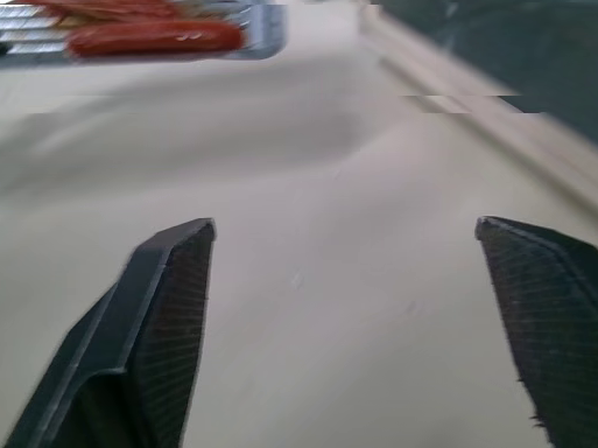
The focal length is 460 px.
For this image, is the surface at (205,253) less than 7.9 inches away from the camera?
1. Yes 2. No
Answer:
1.
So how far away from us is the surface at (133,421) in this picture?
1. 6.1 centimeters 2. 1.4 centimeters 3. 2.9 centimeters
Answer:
1.
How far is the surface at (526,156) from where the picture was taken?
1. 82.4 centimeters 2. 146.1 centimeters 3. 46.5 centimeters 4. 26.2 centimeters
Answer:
4.
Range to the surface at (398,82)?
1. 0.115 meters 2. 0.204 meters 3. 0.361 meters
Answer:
3.
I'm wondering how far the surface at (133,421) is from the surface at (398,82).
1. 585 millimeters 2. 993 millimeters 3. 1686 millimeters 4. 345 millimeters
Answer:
4.
